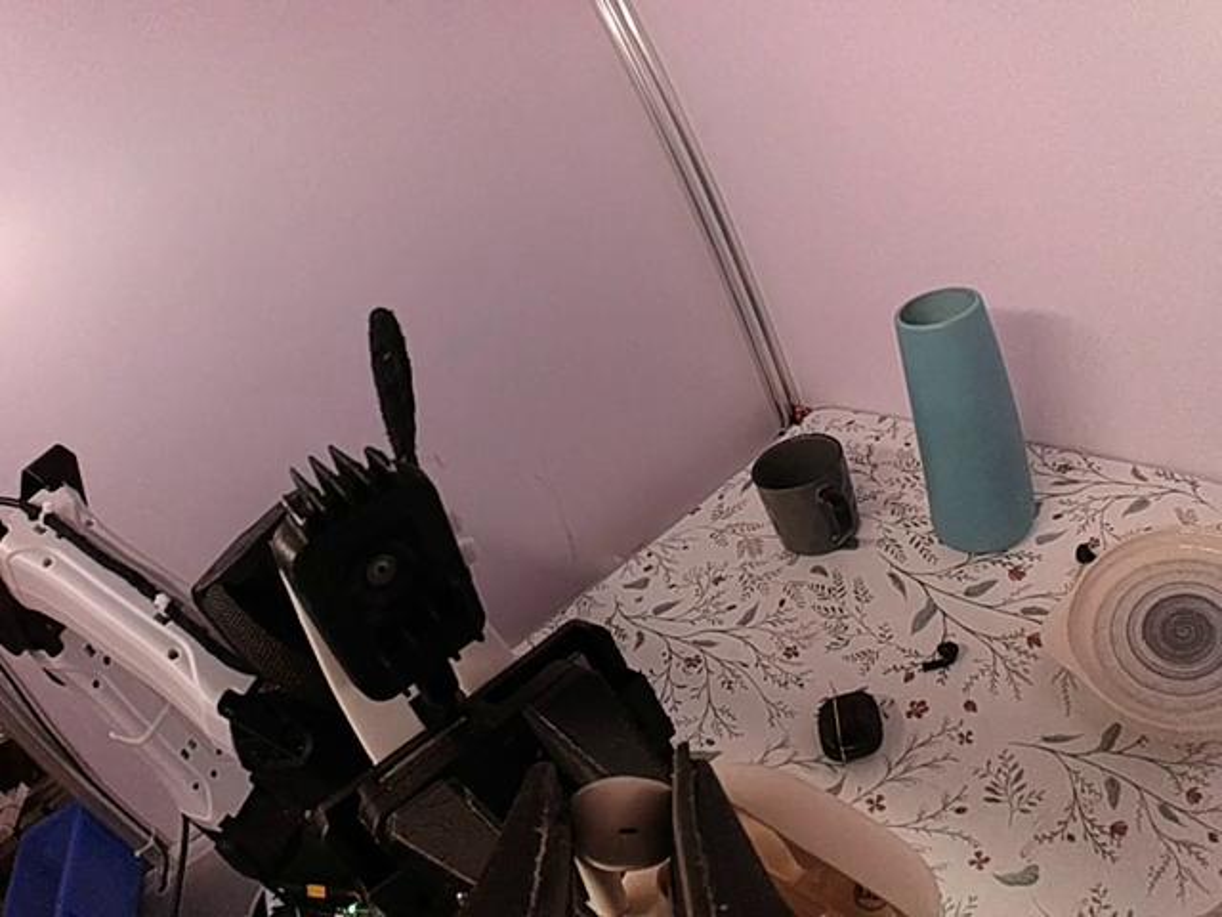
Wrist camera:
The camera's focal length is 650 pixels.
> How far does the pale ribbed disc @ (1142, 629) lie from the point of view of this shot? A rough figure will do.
34 cm
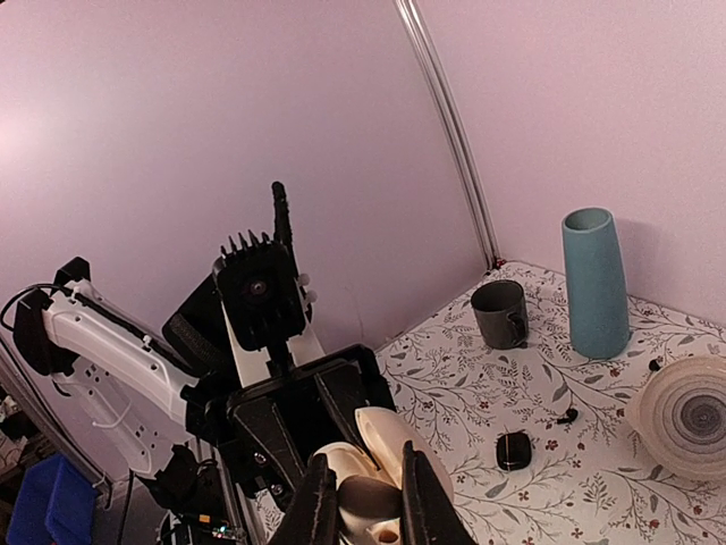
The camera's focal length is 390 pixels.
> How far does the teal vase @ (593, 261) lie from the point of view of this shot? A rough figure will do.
43 cm
